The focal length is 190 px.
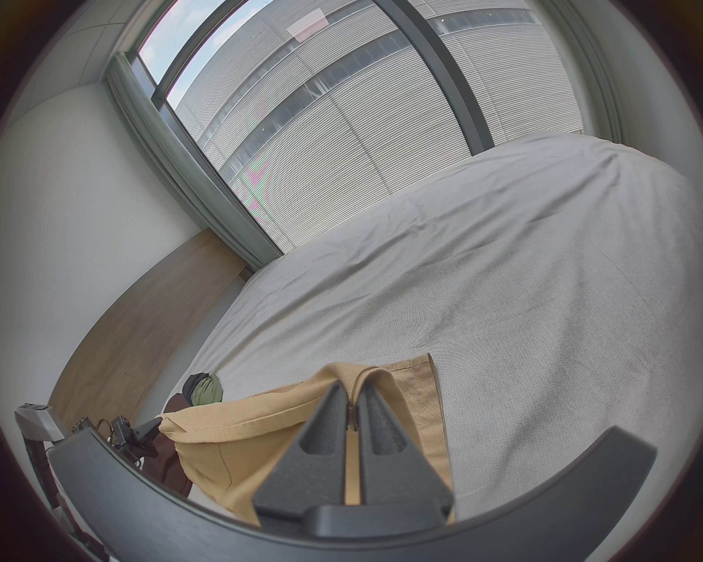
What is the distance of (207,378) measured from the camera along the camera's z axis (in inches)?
16.69

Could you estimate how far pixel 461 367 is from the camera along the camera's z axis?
6.80 inches

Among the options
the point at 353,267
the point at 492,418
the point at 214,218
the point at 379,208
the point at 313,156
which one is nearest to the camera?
the point at 492,418

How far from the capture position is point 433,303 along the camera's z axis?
0.849 ft

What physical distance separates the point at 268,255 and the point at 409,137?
1.09 m

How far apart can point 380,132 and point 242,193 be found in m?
0.91

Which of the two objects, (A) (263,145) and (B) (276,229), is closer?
(A) (263,145)

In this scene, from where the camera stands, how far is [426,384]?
0.582ft

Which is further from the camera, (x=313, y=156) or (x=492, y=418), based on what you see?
(x=313, y=156)

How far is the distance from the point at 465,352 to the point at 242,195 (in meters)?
1.37

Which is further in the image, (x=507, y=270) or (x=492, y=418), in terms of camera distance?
(x=507, y=270)

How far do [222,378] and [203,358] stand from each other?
32.5 centimetres

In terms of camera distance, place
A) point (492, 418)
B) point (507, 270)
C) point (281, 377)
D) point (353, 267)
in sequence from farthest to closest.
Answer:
point (353, 267), point (281, 377), point (507, 270), point (492, 418)

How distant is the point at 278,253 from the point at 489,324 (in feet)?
4.12

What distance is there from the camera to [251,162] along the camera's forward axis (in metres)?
0.94

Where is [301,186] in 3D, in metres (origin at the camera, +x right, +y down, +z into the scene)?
(-0.284, -0.547, 1.003)

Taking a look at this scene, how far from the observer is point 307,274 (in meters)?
0.64

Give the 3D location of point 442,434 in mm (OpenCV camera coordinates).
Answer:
(83, 138, 132)

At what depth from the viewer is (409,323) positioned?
25.7cm

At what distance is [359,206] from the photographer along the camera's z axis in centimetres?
104.0

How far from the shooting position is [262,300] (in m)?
0.71

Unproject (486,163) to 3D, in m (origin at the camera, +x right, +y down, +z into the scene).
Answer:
(0.498, -0.434, 0.534)

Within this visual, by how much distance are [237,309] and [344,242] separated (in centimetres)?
63.9
